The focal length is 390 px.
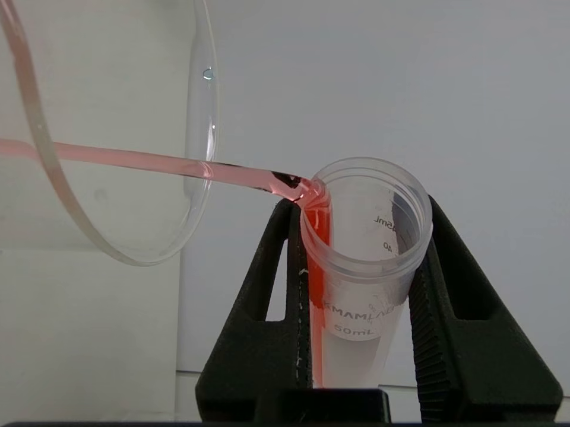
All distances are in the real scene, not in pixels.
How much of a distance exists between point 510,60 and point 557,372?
0.275 meters

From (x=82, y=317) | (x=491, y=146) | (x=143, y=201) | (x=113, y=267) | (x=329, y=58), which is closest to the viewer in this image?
(x=82, y=317)

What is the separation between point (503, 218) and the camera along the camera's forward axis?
12.59 inches

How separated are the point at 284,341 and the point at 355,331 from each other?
39 mm

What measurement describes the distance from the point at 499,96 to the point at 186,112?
28.2 centimetres

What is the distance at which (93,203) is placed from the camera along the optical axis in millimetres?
238

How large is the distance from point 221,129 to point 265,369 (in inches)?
12.51

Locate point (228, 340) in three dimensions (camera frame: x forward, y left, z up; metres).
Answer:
(0.079, 0.011, -0.026)

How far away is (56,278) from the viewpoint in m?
0.210

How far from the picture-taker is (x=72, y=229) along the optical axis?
22.1 cm

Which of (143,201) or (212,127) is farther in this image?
(212,127)

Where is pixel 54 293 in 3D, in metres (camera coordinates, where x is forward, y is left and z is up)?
(0.209, 0.118, -0.041)

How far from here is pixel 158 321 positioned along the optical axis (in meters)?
0.325

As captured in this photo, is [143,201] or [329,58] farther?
[329,58]

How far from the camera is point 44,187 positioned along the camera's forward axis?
7.90 inches

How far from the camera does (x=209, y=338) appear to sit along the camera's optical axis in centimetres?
36.4

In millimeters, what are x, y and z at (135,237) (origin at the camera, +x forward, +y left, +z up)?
(285, 105, -17)

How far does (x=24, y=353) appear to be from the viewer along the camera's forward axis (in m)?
0.191

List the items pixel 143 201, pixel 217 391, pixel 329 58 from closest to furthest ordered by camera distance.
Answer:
pixel 217 391 < pixel 143 201 < pixel 329 58

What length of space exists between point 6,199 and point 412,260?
0.578ft

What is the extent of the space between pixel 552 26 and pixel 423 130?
0.144 metres

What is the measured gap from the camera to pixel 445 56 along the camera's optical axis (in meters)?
0.332

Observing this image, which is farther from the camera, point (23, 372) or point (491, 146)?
point (491, 146)
